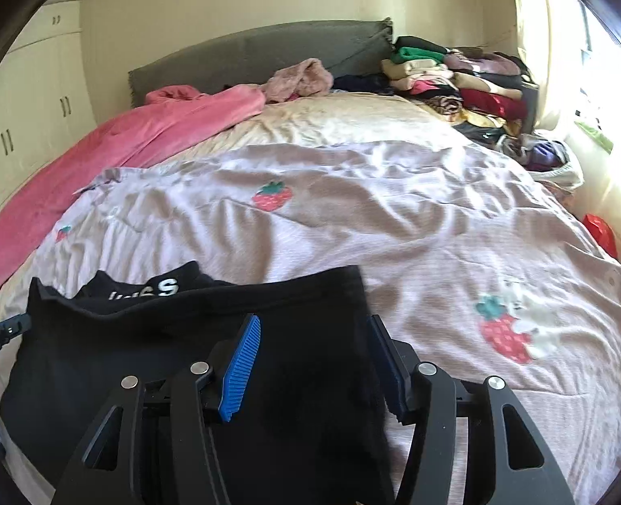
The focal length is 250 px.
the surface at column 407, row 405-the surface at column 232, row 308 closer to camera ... The surface at column 407, row 405
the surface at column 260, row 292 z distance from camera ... 6.9 inches
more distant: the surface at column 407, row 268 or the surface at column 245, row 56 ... The surface at column 245, row 56
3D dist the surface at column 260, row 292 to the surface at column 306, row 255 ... 2.6 inches
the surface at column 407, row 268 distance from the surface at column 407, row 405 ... 5.9 inches
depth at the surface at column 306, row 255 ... 8.9 inches
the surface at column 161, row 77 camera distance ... 52.8 inches
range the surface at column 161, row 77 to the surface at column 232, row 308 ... 86.0 inches
